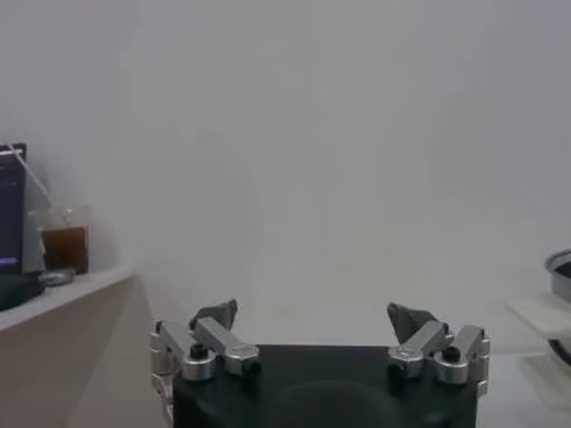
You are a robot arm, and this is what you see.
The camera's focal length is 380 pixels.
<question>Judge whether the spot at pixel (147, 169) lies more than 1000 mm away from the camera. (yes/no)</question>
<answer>No</answer>
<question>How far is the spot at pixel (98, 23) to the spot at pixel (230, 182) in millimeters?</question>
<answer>394 mm</answer>
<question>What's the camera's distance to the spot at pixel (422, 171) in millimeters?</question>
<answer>664 mm</answer>
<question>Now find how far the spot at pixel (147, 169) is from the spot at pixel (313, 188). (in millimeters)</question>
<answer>319 mm</answer>
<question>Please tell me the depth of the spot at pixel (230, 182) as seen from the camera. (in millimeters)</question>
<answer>714 mm</answer>
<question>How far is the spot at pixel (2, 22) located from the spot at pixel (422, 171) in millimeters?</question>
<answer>853 mm</answer>
